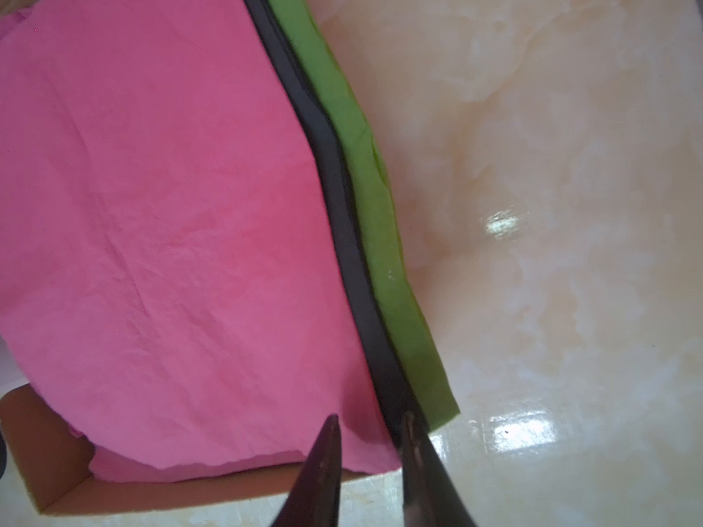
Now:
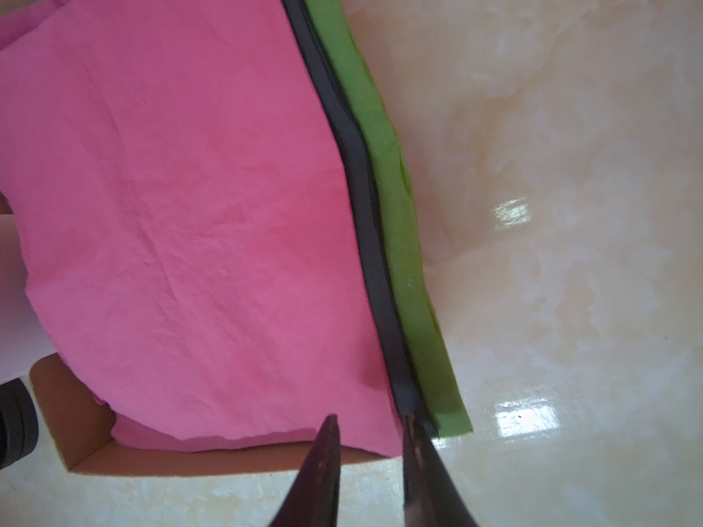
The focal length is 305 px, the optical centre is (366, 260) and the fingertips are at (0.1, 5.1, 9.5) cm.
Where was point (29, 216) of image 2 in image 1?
out of view
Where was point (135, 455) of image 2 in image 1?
[114, 489]
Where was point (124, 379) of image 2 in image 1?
[99, 406]
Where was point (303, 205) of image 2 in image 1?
[275, 203]
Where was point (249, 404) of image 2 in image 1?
[229, 425]
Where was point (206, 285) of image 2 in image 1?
[179, 298]
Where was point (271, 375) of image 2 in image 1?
[251, 391]
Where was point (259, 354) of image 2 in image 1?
[237, 369]
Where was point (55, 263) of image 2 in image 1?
[23, 286]
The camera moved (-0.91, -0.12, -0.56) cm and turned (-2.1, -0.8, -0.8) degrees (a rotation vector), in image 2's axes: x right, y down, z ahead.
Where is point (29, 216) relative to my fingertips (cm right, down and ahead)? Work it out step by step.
Same point in image 1: out of view, so can't triangulate
Depth ≈ 15.6 cm
Right of the camera ≈ -17.4 cm
Down from the camera ≈ -2.1 cm
From the fingertips = (right, down, depth) − fingertips = (-17.4, -2.1, 15.6) − (0.1, 5.1, 9.5) = (-17.5, -7.2, 6.1) cm
Between the fingers? no
